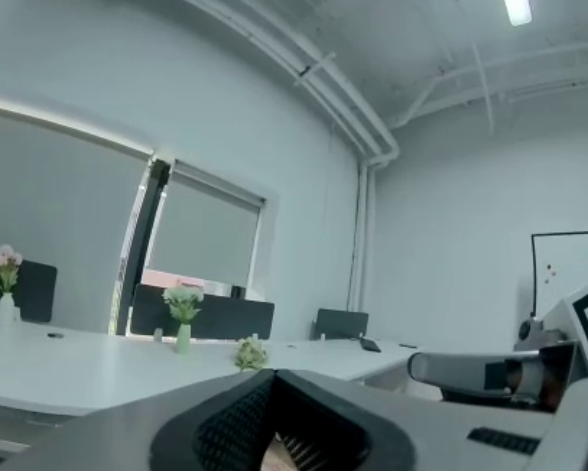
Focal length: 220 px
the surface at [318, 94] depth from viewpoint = 175.1 cm.
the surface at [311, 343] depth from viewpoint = 143.9 cm.
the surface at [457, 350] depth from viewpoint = 151.4 cm.
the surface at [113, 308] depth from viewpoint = 83.5 cm.
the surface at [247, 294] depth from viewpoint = 147.9 cm.
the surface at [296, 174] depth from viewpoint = 169.9 cm.
